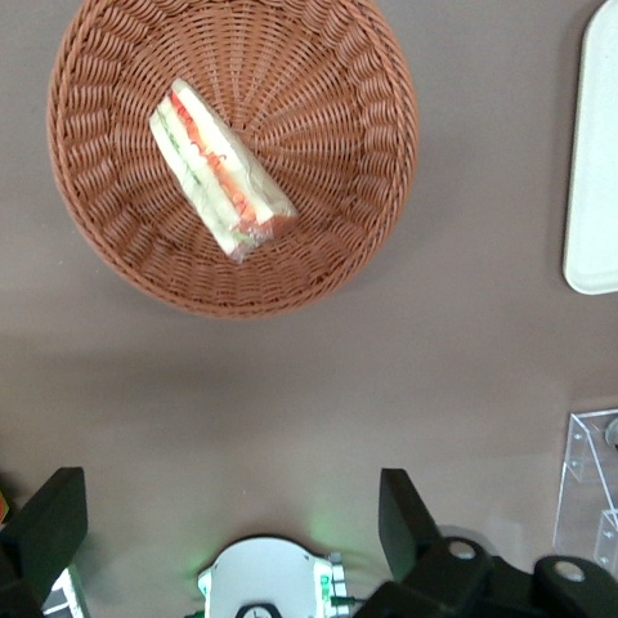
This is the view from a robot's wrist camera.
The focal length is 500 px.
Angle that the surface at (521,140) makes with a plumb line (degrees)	90
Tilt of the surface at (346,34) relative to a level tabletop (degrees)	65
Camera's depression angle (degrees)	64
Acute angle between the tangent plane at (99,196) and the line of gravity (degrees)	32
